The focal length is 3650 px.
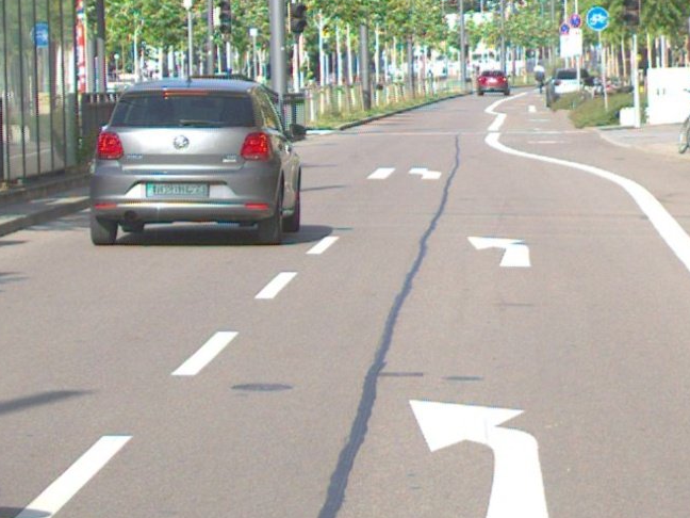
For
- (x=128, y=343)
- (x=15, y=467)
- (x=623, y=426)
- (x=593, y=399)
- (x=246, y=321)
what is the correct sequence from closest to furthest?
1. (x=15, y=467)
2. (x=623, y=426)
3. (x=593, y=399)
4. (x=128, y=343)
5. (x=246, y=321)

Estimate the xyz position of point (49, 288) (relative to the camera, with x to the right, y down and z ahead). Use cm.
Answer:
(-204, 20, 2526)

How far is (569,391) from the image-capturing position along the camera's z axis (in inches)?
692

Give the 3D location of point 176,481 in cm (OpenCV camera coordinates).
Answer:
(-63, 82, 1367)

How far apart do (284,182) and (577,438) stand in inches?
602

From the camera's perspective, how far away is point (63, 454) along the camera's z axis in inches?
581

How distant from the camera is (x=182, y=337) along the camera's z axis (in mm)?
20951

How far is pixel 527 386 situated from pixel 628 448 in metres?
2.69

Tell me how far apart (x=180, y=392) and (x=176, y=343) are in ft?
9.67

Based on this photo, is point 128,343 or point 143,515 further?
point 128,343

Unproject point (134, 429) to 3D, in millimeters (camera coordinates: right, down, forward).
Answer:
(-906, 724, 15737)

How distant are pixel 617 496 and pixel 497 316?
29.9 ft

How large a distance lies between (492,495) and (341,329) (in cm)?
779

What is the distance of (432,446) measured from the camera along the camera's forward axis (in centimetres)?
1520

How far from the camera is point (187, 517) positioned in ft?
41.7

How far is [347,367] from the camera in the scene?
743 inches

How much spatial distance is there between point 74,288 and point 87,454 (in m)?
10.6

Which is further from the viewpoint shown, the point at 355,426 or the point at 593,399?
the point at 593,399

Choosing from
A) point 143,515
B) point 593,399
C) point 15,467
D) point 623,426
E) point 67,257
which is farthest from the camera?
point 67,257

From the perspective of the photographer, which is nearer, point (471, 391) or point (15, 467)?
point (15, 467)

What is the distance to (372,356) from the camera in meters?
19.6

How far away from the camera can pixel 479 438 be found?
15380 millimetres

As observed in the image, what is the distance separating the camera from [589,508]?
13015 millimetres
